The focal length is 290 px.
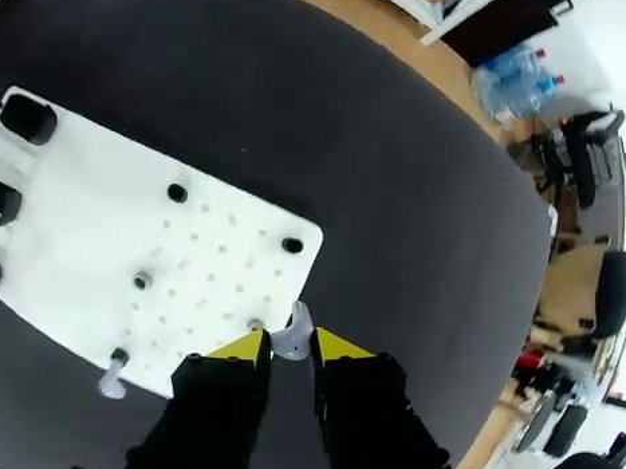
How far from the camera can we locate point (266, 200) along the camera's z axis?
0.184 meters

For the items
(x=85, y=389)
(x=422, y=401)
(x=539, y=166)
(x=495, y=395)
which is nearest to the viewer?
(x=85, y=389)

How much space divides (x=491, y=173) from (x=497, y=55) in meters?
1.517

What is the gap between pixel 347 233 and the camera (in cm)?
20.4

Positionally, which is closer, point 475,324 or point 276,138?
point 276,138

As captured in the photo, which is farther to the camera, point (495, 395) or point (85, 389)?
point (495, 395)

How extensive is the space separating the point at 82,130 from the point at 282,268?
6.78 inches

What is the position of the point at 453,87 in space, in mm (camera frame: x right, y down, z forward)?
(756, -771, 1225)

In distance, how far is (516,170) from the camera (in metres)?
0.283

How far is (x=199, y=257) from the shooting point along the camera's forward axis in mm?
168

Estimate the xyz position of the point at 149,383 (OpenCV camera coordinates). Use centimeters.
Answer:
(-11.4, 10.7, 15.6)

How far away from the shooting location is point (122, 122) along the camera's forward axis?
5.99 inches

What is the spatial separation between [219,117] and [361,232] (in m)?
0.130

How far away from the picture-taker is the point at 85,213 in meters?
0.141

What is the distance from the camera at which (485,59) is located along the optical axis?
1176 millimetres

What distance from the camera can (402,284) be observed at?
221 mm

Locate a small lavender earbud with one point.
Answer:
(299, 319)

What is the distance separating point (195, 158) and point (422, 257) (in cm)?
19.2
